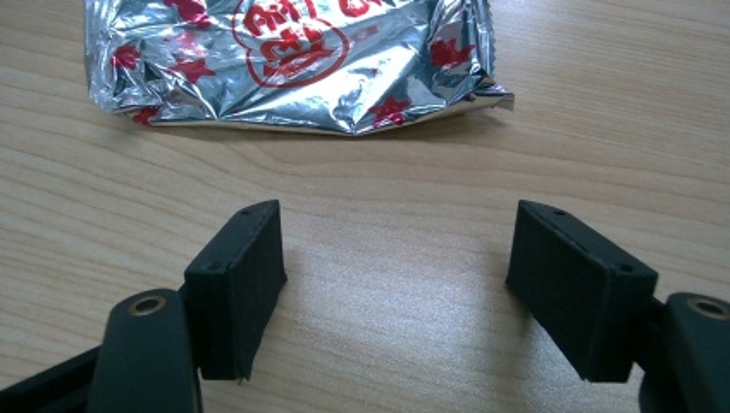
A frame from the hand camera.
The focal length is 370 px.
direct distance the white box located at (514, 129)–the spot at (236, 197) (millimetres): can't see any white box
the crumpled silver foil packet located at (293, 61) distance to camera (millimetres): 142
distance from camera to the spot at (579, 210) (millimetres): 116
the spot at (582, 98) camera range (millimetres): 140
